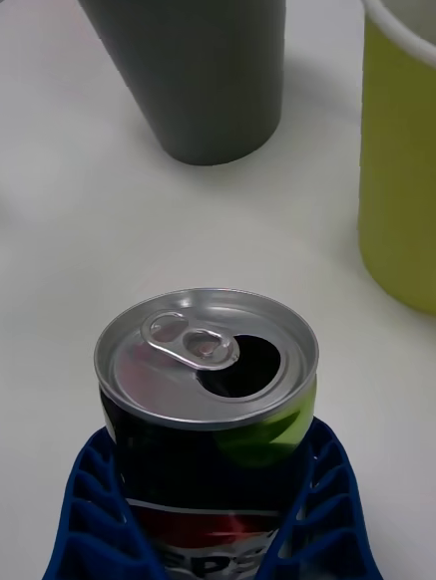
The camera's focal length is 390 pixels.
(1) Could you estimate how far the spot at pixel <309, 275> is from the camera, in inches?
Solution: 14.5 in
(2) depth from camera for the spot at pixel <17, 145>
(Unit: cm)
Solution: 54.0 cm
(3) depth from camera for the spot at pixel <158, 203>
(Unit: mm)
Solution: 444 mm
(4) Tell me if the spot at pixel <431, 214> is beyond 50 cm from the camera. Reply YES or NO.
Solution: NO
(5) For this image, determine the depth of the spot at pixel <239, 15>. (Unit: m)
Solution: 0.306 m
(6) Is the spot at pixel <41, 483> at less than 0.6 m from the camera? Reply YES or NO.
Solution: YES
